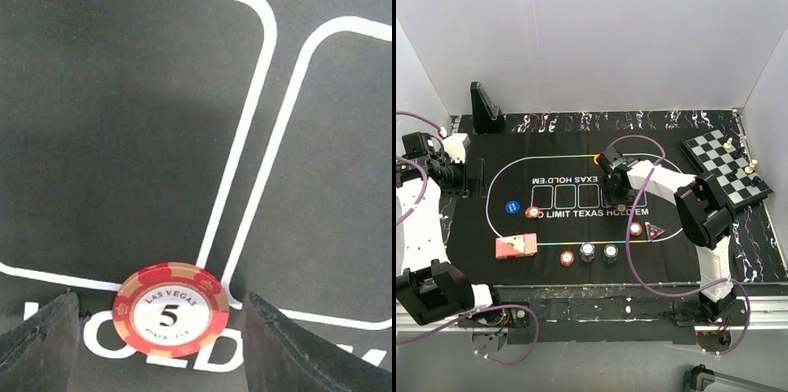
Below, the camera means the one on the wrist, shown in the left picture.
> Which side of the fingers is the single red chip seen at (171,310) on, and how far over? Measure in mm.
5 mm right.
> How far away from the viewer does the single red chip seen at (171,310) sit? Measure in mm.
152 mm.
